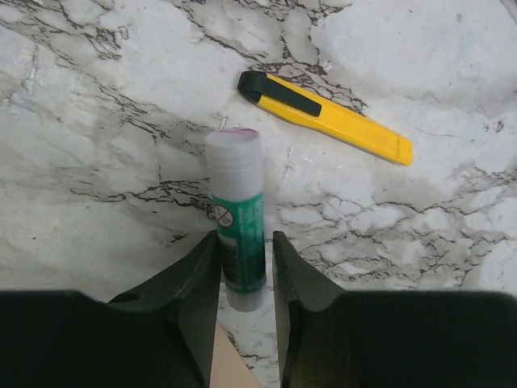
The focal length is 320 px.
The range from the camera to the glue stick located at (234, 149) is 10.3 cm.
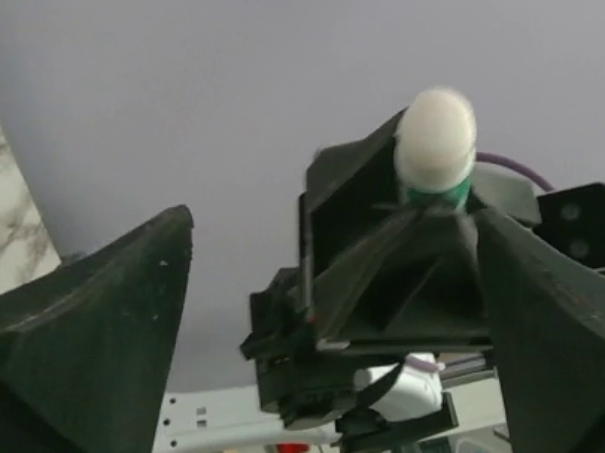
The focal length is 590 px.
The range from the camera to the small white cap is 15.3 cm.
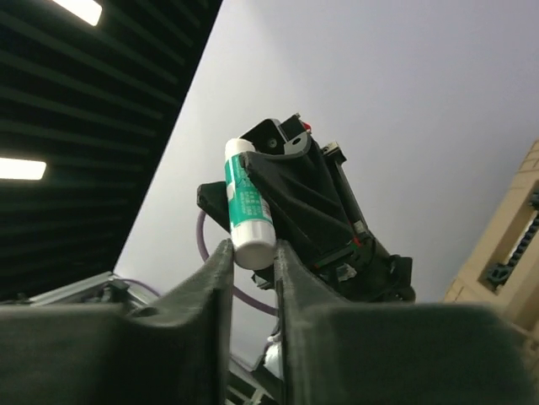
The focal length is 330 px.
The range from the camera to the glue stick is 14.0 cm.
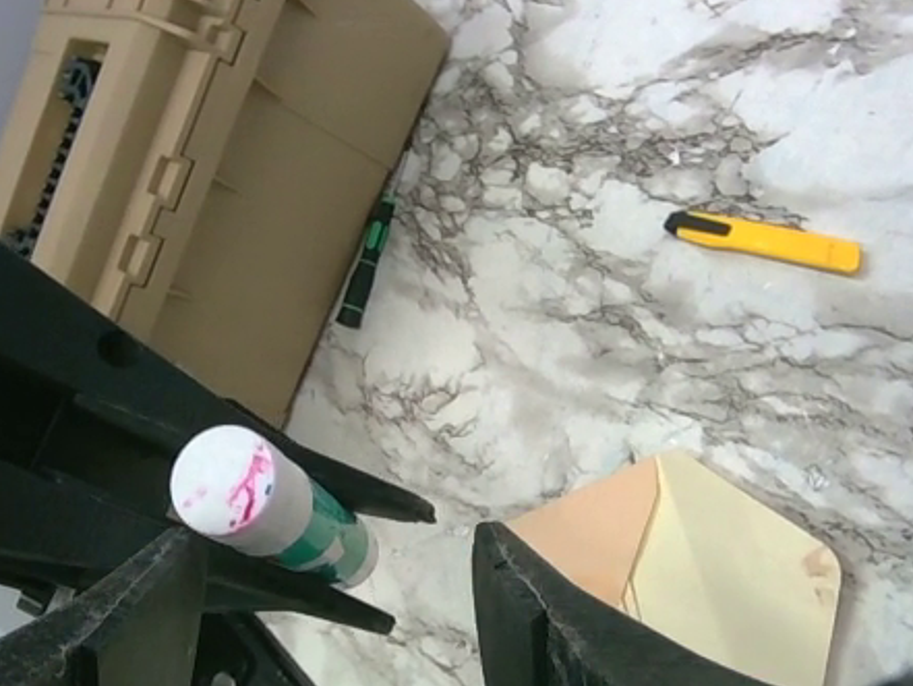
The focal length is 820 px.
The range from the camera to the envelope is 40.7 cm.
